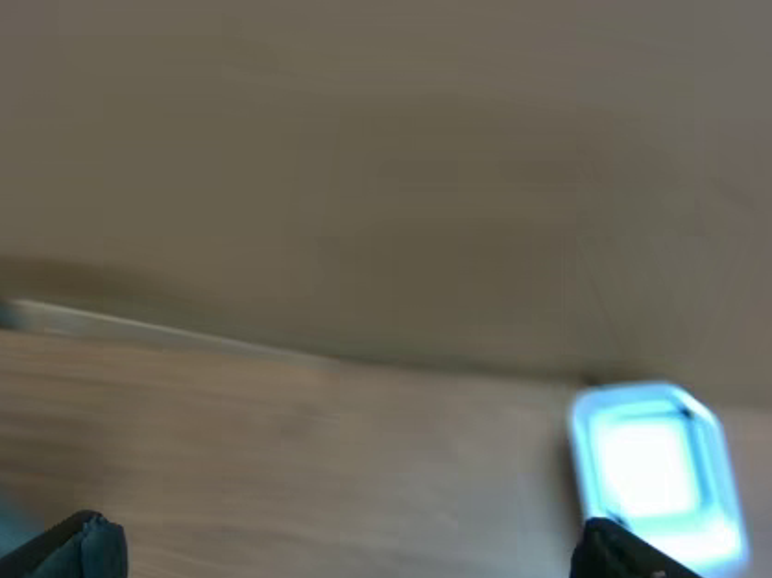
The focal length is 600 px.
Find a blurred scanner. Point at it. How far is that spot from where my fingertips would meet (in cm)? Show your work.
Where the fingertips would meet: pixel (335, 546), depth ≈ 9.5 cm
Blurred scanner: pixel (656, 469), depth ≈ 40.7 cm
Ahead = object depth − fingertip depth = 40.7 − 9.5 = 31.2 cm
Right of the fingertips ≈ 21.6 cm
Down from the fingertips ≈ 5.9 cm
Total distance = √(ahead² + right² + down²) = √(31.2² + 21.6² + 5.9²) = 38.4 cm
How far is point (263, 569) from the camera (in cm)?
48.7
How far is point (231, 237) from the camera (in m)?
0.476
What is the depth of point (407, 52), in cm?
30.4
